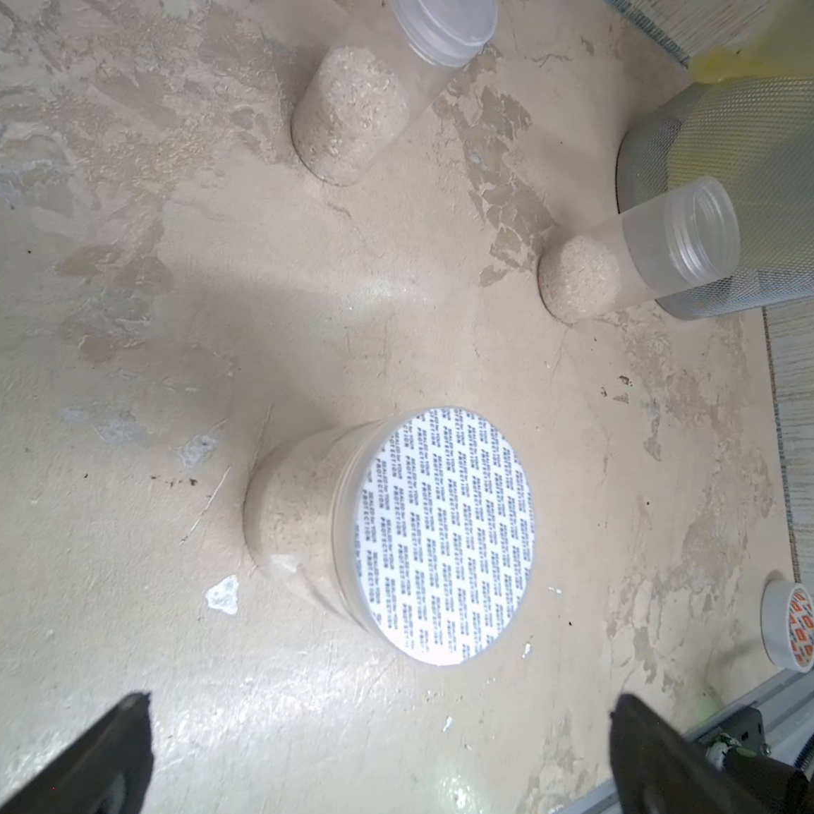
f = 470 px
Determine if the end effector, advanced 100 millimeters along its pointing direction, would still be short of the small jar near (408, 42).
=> Yes
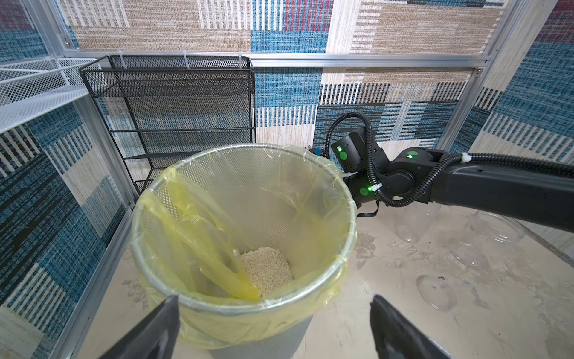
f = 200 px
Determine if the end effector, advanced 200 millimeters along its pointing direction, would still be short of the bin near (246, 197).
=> Yes
